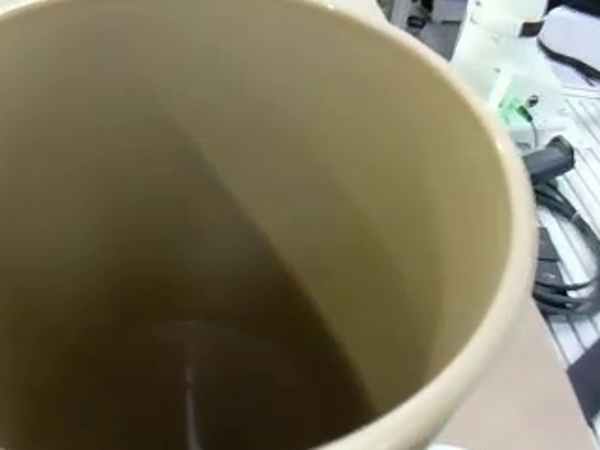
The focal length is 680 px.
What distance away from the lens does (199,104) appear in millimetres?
127

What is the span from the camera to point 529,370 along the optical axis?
468 mm

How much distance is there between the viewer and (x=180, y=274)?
151 millimetres

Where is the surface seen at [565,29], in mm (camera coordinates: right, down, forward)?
(994, -711, 2324)

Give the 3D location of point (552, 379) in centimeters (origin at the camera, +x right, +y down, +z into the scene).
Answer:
(18.4, 11.1, 46.3)

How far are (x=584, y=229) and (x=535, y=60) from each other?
27.7cm

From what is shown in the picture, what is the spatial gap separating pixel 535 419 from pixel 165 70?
15.68 inches

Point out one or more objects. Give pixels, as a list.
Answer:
- tumbler [173, 306]

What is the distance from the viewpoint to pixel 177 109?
5.00 inches

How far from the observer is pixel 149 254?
0.146m

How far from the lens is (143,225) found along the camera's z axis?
0.463 ft

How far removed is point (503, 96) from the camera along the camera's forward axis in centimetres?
96.9

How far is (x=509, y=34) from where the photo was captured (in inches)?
36.41
